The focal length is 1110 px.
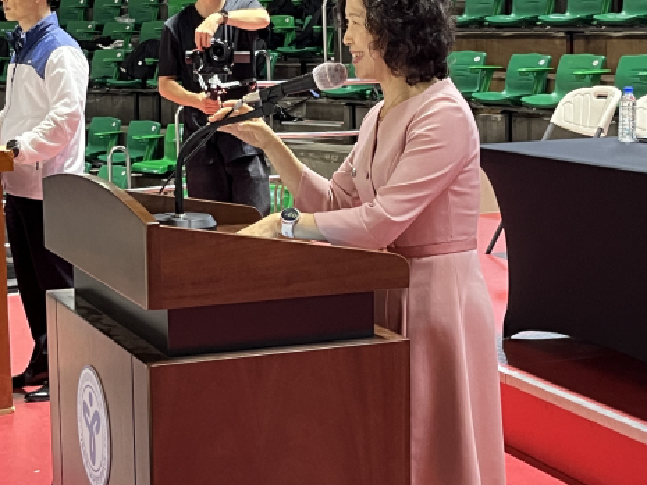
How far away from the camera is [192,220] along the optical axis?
1.64m

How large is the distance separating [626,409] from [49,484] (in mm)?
1446

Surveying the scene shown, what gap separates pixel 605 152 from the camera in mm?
3184

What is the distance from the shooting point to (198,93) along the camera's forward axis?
341cm

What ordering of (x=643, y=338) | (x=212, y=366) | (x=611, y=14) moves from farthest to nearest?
(x=611, y=14), (x=643, y=338), (x=212, y=366)

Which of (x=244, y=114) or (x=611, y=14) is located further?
(x=611, y=14)

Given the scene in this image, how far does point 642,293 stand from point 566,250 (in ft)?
1.11

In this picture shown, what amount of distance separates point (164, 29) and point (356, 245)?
80.8 inches

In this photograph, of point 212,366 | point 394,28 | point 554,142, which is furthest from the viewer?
point 554,142

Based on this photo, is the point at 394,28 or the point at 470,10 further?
the point at 470,10

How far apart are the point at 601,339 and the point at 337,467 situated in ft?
5.81

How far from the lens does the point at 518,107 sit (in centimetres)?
744

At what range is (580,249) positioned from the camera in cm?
308

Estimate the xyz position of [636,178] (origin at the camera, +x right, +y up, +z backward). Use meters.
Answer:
(0.79, 0.16, -2.80)

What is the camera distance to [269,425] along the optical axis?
1413 millimetres

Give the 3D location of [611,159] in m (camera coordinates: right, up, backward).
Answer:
(0.78, 0.23, -3.01)

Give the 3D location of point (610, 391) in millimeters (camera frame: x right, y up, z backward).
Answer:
(747, -388, -2914)

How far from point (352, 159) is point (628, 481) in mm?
1276

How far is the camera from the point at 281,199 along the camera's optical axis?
18.5 ft

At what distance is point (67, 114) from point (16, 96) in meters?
0.23

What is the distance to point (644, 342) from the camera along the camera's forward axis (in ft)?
9.42

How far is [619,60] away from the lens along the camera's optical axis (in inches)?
276
